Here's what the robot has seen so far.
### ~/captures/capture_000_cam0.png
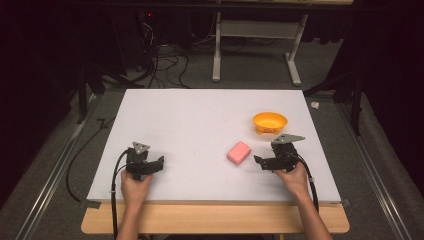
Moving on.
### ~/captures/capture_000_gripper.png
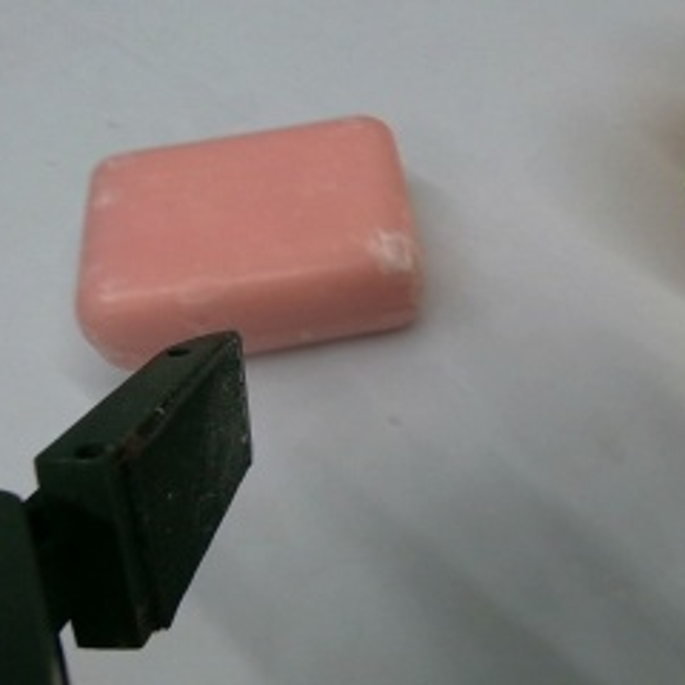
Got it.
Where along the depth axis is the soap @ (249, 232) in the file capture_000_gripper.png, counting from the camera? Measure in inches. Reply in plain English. Close to 5.5 inches.
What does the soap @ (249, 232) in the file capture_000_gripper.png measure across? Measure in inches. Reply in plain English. Just about 2.9 inches.
